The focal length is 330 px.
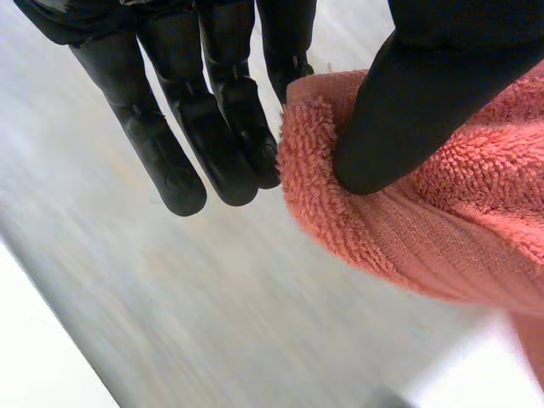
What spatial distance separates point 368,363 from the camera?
0.523m

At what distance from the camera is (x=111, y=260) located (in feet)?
1.783

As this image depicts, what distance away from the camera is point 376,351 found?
0.525 metres

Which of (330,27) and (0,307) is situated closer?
(0,307)

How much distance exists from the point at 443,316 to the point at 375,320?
0.110 meters

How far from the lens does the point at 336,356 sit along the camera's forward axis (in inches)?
20.67

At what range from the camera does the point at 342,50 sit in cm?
58.3

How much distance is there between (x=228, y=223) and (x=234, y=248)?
0.136 ft

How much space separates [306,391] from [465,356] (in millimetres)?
250

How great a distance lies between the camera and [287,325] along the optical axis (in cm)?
53.1

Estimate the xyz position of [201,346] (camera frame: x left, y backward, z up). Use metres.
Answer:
(0.114, -0.528, -0.222)

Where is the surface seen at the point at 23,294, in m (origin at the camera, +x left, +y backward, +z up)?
(0.391, -0.518, -0.138)

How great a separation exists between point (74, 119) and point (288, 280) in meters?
0.455

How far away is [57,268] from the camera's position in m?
0.542

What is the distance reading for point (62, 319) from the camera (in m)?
0.531

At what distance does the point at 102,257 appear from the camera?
1.785ft

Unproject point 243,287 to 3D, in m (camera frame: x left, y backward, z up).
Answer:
(0.047, -0.538, -0.130)

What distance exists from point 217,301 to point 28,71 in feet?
1.688

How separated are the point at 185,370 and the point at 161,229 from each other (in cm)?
22.6
